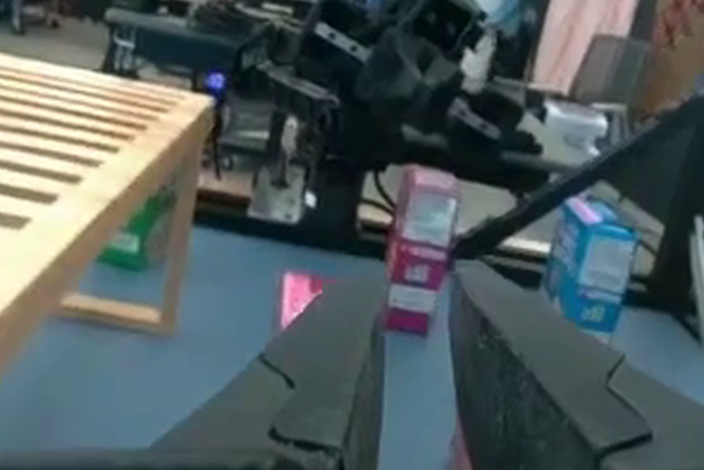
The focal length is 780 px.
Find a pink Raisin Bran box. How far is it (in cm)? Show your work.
Position in the image: (423, 230)
Endpoints: (409, 330), (431, 171)
Apparent span = √((431 - 409)² + (330 - 171)²) = 161 px
Real span ≈ 13.0 cm
Depth = focal length × real span / apparent span = 780 × 13.0 / 161 = 63.0 cm
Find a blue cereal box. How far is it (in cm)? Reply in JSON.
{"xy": [593, 254], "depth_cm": 59.3}
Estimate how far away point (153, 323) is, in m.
0.536
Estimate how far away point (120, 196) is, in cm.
28.8
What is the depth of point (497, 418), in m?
0.082
